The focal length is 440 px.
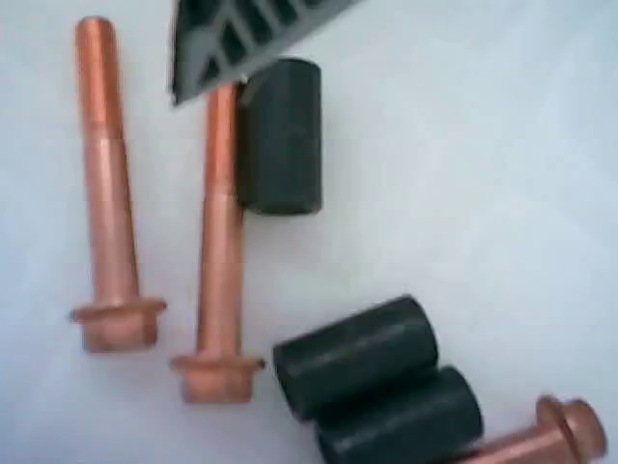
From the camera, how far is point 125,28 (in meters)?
0.228

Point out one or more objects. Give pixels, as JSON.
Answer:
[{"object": "bolt", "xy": [549, 440]}, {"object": "sleeve", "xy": [401, 421]}]
